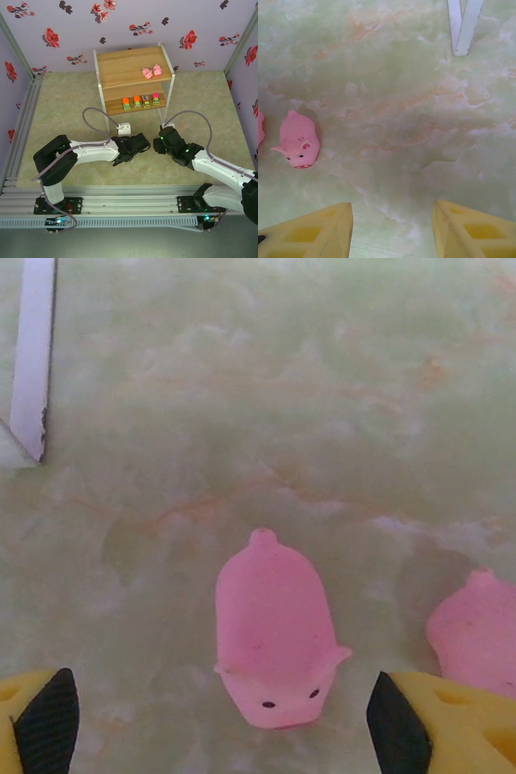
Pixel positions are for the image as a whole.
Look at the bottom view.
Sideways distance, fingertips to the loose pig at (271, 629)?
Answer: Right: 1.1 centimetres.
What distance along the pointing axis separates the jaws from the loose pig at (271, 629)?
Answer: 2.6 centimetres.
